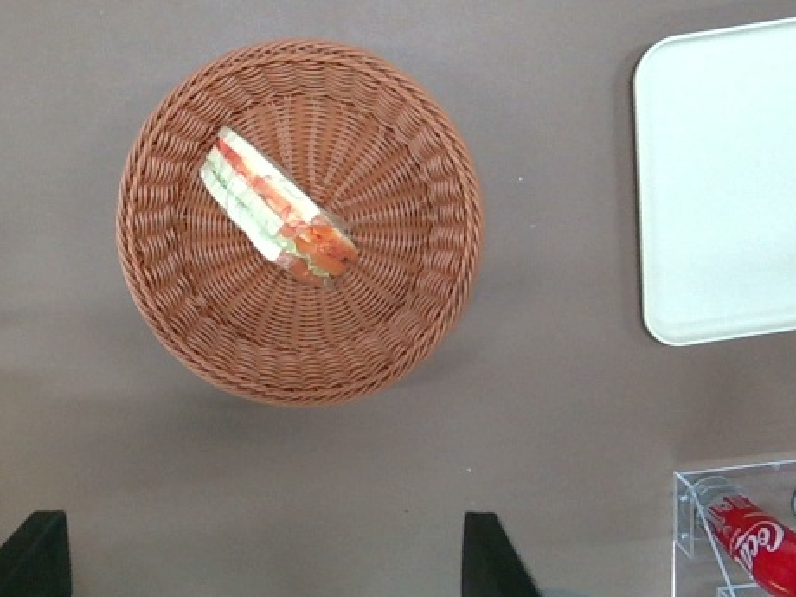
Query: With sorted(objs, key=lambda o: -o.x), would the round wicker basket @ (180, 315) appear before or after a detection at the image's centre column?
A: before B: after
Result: B
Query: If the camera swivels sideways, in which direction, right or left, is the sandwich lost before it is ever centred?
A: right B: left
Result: A
